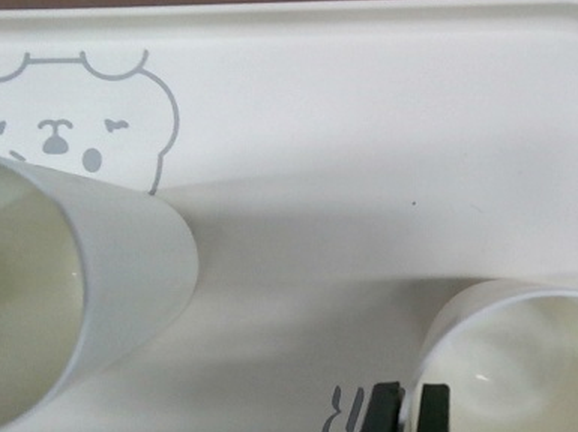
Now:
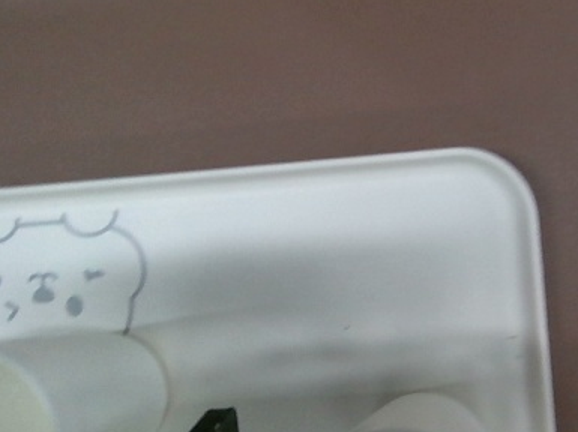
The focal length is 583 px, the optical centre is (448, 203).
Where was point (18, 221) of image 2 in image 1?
[28, 56]
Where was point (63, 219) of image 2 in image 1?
[82, 58]
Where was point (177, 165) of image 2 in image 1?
[222, 2]
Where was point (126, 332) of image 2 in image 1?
[153, 194]
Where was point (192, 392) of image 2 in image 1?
[228, 267]
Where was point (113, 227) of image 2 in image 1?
[142, 70]
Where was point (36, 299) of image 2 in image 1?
[47, 149]
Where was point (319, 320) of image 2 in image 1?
[382, 192]
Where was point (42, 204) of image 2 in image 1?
[57, 38]
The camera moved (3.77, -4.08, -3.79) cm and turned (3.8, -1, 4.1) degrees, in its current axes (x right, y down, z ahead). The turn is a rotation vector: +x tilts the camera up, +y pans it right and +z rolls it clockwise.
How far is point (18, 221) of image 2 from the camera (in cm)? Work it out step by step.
Match in image 1: (28, 56)
Lens distortion: small
Corrected for the turn = (28, 56) rotated by (-3.8, 1, -4.1) degrees = (41, 127)
Shift in y = 127 − 221 = -94 px
Pixels from centre = 127 − 203 = -76 px
Depth = (focal length × move down − pixels from centre × move ahead) ÷ shift = (583 × (-4.08) − (-76) × (-3.79)) ÷ (-94) = (-2378.64 − 288.04) ÷ (-94) = -2666.68 ÷ (-94) = 28.4 cm
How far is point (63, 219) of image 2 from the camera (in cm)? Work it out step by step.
Match in image 1: (82, 58)
Lens distortion: small
Corrected for the turn = (82, 58) rotated by (-3.8, 1, -4.1) degrees = (93, 125)
Shift in y = 125 − 219 = -94 px
Pixels from centre = 125 − 203 = -78 px
Depth = (focal length × move down − pixels from centre × move ahead) ÷ shift = (583 × (-4.08) − (-78) × (-3.79)) ÷ (-94) = (-2378.64 − 295.62) ÷ (-94) = -2674.26 ÷ (-94) = 28.4 cm
